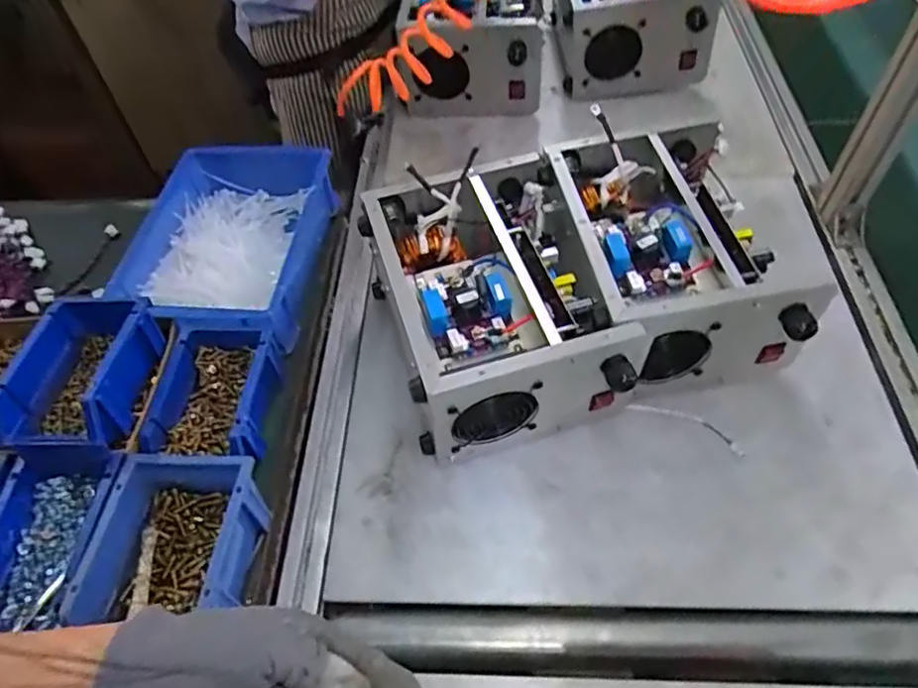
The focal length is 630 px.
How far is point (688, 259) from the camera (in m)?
0.64
